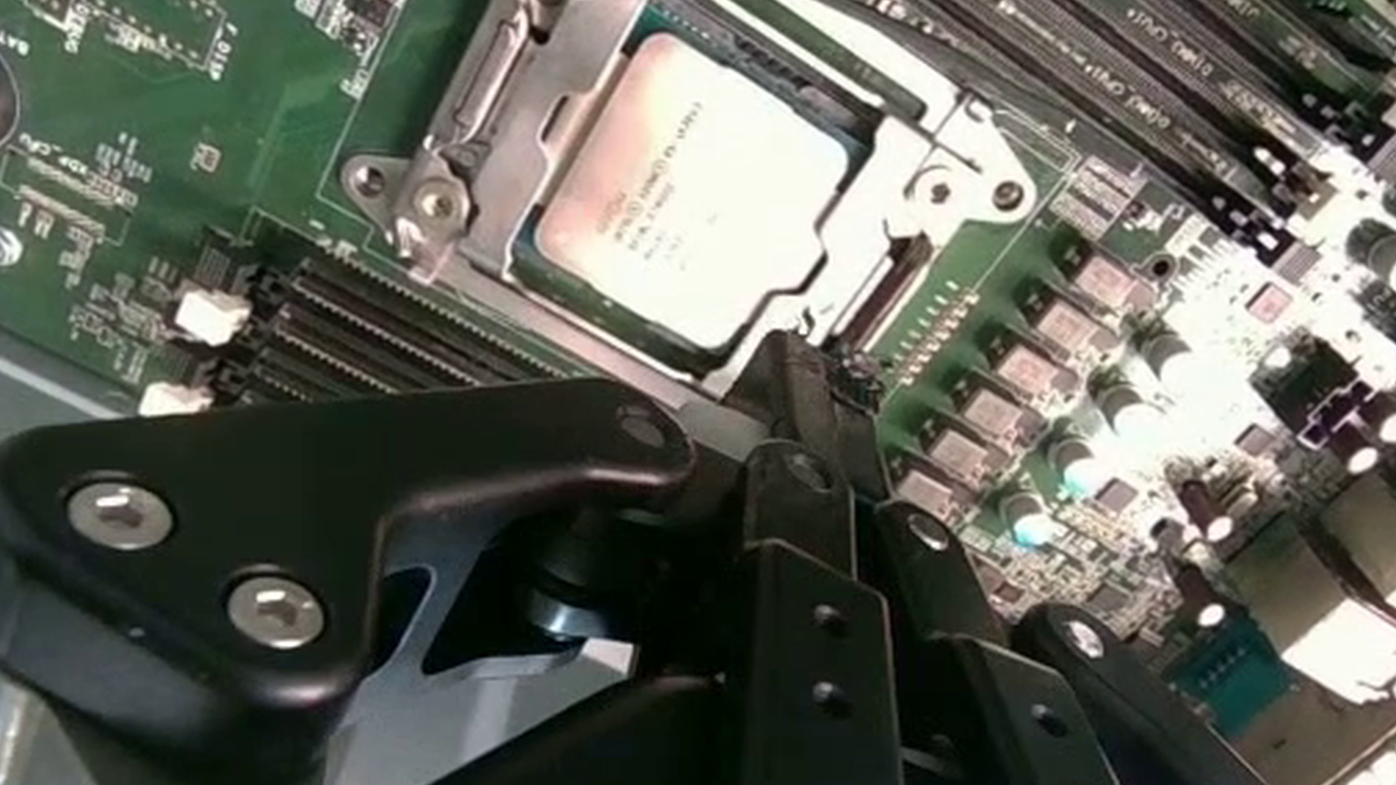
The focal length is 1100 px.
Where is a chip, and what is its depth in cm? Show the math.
Position in the image: (686, 183)
Endpoints: (589, 131), (806, 275)
Size in the image = sqrt((806 - 589)^2 + (275 - 131)^2) = 260 px
Real size: about 4.3 cm
Depth = focal length * real size / size in the image = 1100 * 4.3 / 260 = 18.2 cm
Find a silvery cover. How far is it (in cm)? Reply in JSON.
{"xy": [930, 150], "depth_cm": 17.8}
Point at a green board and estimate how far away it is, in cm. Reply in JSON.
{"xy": [255, 56], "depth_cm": 17.6}
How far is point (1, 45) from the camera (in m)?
0.18
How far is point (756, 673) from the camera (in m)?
0.08
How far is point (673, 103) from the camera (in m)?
0.17
